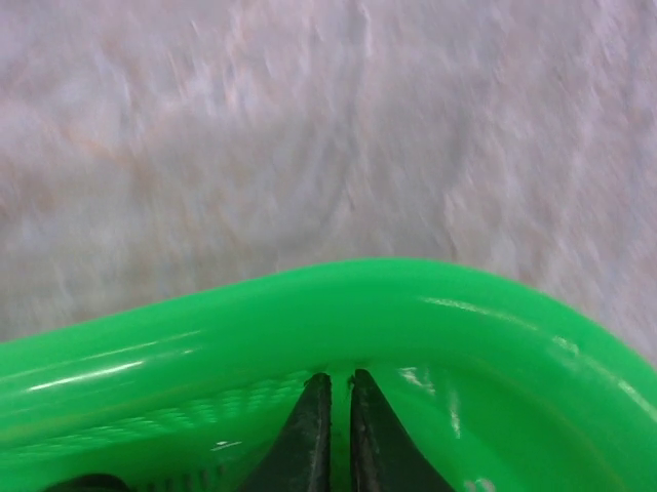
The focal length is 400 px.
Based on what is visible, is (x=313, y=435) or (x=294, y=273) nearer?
(x=313, y=435)

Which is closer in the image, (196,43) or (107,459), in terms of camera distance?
(107,459)

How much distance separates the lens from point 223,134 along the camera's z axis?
18.5 centimetres

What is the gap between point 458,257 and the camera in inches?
6.77

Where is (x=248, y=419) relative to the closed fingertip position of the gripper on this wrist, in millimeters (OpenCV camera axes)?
(-35, 33, 61)

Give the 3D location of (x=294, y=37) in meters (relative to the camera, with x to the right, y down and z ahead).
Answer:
(-0.019, -0.103, 0.196)

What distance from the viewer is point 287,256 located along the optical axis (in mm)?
172

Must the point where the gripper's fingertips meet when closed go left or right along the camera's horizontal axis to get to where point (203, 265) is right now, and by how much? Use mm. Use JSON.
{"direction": "left", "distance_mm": 57}

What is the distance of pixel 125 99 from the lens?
0.622 feet

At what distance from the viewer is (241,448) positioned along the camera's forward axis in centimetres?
15.5

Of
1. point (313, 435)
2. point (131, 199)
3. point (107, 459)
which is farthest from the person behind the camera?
point (131, 199)

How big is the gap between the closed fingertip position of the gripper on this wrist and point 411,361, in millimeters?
68

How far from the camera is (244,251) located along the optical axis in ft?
0.567

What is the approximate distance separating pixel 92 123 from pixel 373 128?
0.131 meters

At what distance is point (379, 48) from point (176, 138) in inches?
4.19

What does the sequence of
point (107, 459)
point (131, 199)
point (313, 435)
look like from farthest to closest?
point (131, 199)
point (107, 459)
point (313, 435)

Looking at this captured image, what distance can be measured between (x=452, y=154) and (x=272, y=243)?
3.56 inches

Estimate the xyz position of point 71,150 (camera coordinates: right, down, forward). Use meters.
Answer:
(-0.121, -0.045, 0.184)

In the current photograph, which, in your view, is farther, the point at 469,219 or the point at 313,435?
the point at 469,219

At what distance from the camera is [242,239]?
174mm

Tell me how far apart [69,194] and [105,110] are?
0.044 metres

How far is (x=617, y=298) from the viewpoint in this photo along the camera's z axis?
16.8cm

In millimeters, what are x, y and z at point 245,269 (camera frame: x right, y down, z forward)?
(-37, 10, 171)

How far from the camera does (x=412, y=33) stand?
0.197 m

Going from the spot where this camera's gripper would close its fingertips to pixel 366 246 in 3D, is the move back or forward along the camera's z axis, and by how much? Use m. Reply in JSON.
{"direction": "forward", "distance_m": 0.078}

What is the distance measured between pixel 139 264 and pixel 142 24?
0.404 feet

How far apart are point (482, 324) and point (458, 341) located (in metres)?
0.012
